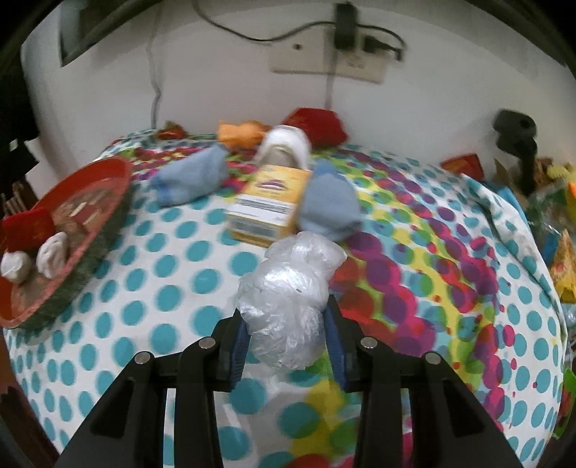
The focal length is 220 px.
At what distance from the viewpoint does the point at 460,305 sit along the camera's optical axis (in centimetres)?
14.1

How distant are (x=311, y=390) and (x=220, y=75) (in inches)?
17.10

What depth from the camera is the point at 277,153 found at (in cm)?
21.8

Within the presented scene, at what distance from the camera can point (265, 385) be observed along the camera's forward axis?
0.375 ft

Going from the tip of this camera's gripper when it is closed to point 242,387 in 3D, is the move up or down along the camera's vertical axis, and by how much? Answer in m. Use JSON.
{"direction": "down", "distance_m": 0.050}

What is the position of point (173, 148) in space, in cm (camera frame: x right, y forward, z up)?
(-20.8, 34.0, 17.6)

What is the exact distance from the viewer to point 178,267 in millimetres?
173

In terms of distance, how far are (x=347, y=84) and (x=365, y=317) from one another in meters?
0.313

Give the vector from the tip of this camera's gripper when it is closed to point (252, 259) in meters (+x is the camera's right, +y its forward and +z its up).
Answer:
(-0.030, 0.049, 0.024)

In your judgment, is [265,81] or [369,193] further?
[265,81]

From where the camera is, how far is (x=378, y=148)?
32.1 centimetres

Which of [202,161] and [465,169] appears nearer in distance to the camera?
[202,161]

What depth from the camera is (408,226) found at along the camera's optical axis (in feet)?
0.665

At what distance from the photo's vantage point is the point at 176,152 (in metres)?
0.320

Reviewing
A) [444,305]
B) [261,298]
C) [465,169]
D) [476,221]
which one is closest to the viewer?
[261,298]

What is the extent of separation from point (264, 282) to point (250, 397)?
75 millimetres

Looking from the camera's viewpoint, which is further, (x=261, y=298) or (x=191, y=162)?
(x=191, y=162)

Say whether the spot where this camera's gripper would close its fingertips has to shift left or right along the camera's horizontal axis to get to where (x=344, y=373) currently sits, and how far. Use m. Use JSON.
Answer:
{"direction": "right", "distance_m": 0.019}

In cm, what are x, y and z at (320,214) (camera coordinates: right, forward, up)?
(2.6, 17.4, 2.4)

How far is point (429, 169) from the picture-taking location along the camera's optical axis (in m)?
0.290

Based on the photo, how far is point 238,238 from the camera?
19.0 centimetres

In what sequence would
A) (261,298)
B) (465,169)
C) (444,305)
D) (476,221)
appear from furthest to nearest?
(465,169), (476,221), (444,305), (261,298)

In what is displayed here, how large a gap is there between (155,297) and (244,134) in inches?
9.46

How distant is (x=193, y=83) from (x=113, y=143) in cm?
23.8

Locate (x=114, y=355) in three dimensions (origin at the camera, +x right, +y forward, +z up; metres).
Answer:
(-0.133, 0.115, -0.085)

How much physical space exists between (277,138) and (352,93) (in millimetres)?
163

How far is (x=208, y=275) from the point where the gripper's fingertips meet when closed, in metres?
0.076
